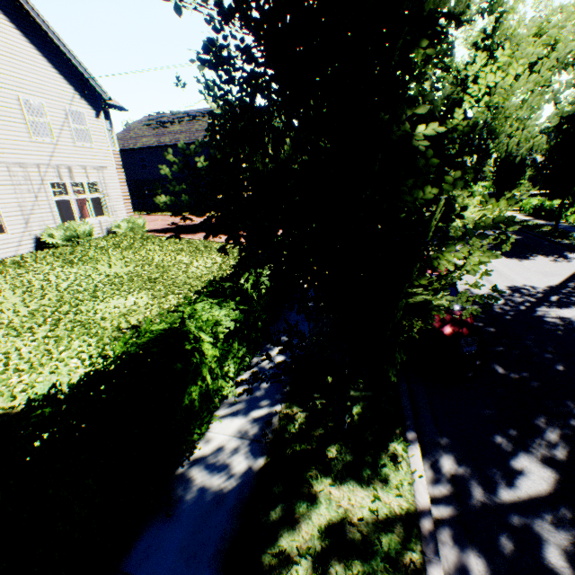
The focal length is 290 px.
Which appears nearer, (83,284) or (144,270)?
(83,284)

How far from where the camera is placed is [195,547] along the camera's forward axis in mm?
3096

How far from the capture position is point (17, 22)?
1142 cm

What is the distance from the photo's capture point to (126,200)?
17.6m

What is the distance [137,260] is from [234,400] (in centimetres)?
970

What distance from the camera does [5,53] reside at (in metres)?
11.1

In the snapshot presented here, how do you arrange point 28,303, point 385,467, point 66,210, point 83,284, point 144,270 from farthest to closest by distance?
point 66,210, point 144,270, point 83,284, point 28,303, point 385,467

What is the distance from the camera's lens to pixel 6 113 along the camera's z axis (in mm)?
11195

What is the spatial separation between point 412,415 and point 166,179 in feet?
123

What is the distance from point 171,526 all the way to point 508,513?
391cm

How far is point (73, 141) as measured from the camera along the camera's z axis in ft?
45.1

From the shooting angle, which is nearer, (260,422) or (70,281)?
(260,422)

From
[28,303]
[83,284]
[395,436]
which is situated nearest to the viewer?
[395,436]

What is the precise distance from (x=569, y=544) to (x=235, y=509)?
361cm

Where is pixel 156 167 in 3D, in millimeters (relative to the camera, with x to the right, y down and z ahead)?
(-15715, -14419, 34562)

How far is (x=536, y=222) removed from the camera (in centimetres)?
2059

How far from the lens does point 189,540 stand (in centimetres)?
316

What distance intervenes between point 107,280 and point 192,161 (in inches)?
1083

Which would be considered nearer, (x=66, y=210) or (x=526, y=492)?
(x=526, y=492)

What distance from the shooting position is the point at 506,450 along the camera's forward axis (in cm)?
409

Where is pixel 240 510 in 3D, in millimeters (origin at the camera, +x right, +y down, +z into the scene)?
(-561, 2657, 3422)

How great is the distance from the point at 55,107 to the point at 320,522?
1804 cm

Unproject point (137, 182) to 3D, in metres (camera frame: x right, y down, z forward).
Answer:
(-18.67, -13.06, 35.88)
